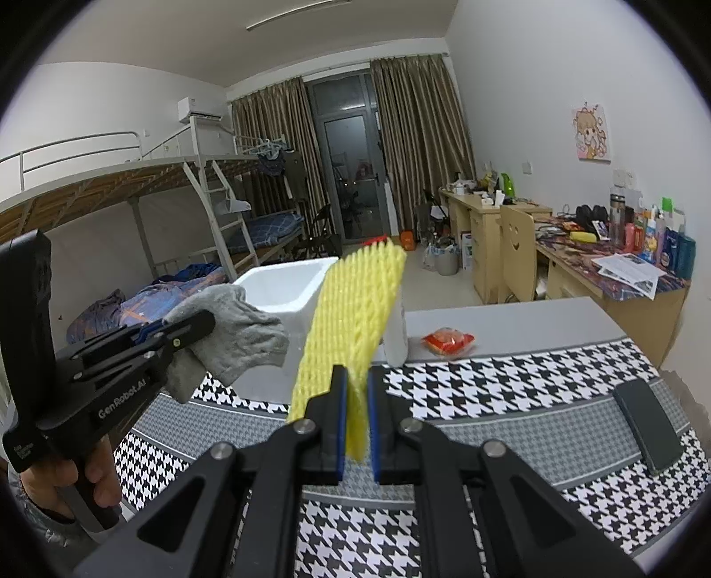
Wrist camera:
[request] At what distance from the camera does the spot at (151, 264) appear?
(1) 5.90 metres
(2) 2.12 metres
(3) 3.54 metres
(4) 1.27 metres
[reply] 2
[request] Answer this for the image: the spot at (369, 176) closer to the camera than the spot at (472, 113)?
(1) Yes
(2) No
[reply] 2
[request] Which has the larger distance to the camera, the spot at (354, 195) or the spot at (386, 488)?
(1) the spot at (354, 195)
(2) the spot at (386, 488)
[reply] 1
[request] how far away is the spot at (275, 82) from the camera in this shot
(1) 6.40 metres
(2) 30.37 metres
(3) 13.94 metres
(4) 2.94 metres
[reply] 4
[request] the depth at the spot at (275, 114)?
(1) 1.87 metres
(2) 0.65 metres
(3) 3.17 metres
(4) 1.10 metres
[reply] 3
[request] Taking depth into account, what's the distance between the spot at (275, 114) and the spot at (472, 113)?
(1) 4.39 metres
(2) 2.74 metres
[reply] 2
